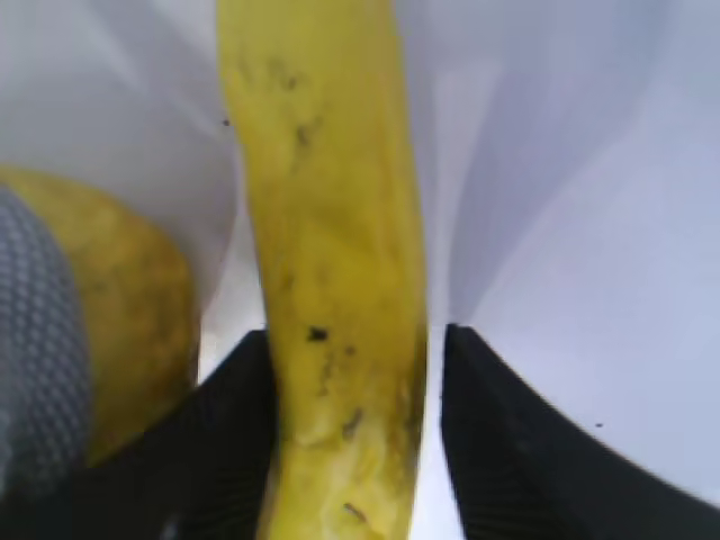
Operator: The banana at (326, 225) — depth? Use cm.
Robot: 9.5 cm
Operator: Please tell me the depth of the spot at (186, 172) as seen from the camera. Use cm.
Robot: 13.4 cm
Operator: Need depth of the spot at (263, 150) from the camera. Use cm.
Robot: 9.4 cm
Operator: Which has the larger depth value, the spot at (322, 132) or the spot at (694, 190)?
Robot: the spot at (694, 190)
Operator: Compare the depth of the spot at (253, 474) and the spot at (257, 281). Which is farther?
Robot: the spot at (257, 281)
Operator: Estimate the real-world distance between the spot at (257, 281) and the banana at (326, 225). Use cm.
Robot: 5.2 cm
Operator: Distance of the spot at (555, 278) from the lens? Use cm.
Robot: 13.8 cm
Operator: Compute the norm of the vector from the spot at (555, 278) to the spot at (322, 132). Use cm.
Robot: 7.6 cm
